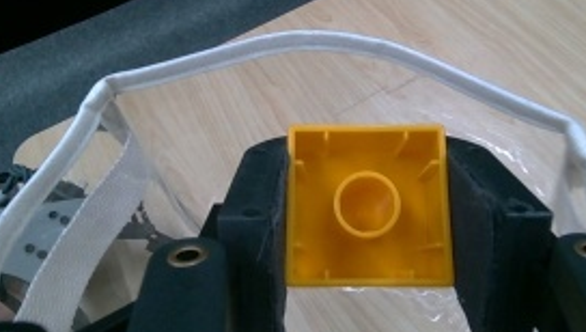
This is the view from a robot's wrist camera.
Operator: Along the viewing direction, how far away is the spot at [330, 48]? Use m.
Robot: 0.219 m
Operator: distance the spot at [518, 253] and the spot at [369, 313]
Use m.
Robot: 0.288 m
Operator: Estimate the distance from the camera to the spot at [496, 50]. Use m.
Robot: 0.447 m
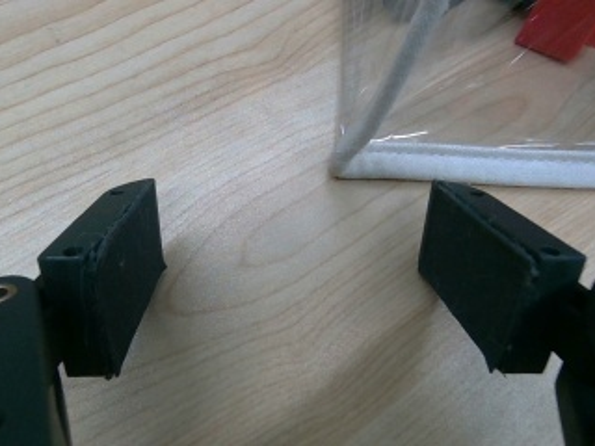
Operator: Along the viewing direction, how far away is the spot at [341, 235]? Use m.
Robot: 0.110 m
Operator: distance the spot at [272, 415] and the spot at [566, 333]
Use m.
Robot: 0.059 m
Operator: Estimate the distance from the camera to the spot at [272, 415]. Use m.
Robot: 0.090 m
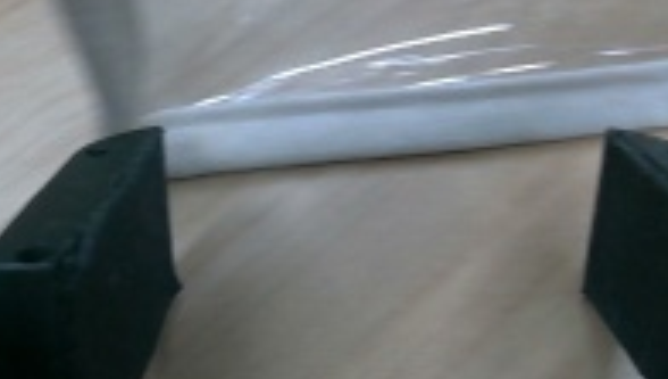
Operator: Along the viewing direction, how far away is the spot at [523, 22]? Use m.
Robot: 0.127 m
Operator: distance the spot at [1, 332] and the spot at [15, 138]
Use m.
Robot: 0.056 m
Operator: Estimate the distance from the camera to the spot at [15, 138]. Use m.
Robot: 0.116 m
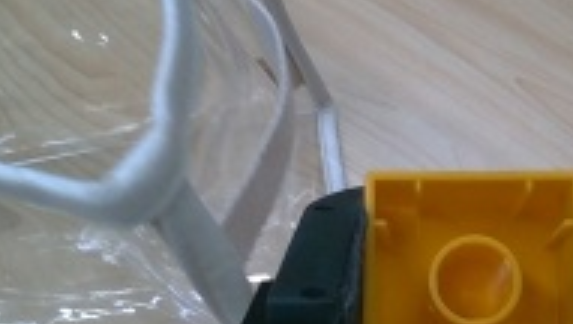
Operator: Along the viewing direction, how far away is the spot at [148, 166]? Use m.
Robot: 0.117 m
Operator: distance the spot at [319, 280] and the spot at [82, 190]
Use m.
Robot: 0.054 m
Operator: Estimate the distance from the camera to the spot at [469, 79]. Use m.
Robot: 0.379 m
